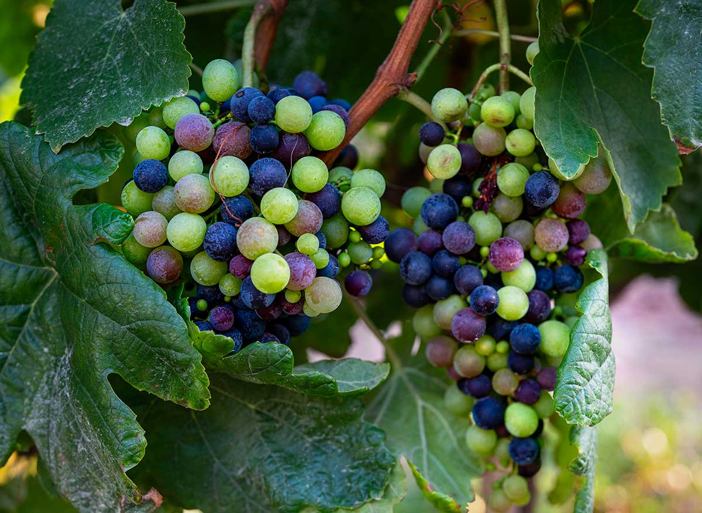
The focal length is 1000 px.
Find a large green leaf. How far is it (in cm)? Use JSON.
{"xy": [424, 424], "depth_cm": 47.7}
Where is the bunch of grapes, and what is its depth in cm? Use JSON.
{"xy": [494, 270], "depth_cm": 41.6}
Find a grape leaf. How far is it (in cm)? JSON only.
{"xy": [588, 355], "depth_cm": 37.8}
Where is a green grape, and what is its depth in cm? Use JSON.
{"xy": [220, 80], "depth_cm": 39.3}
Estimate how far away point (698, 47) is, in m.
0.389
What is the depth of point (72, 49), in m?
0.419
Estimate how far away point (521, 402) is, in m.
0.422
